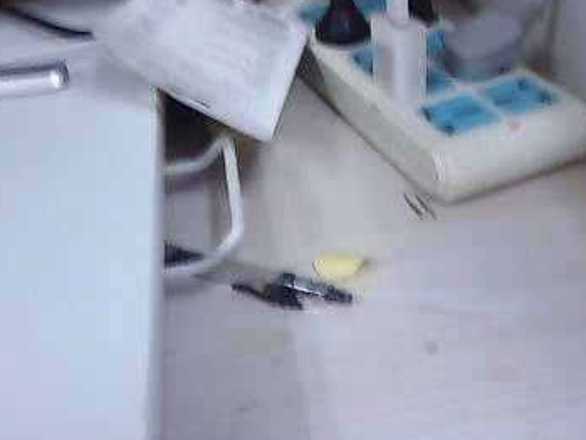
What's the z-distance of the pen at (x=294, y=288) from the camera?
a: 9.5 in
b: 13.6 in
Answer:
b: 13.6 in
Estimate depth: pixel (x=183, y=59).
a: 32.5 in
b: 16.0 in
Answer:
b: 16.0 in
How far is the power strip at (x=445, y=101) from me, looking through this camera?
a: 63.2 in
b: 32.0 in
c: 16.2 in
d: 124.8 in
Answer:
c: 16.2 in
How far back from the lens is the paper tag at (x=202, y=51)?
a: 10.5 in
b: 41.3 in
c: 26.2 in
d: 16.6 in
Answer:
d: 16.6 in
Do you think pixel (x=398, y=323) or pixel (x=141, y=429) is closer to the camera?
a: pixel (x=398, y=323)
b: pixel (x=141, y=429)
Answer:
b: pixel (x=141, y=429)
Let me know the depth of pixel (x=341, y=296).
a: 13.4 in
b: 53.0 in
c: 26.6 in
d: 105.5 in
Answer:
a: 13.4 in
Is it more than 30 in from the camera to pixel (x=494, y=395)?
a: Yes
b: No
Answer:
b: No
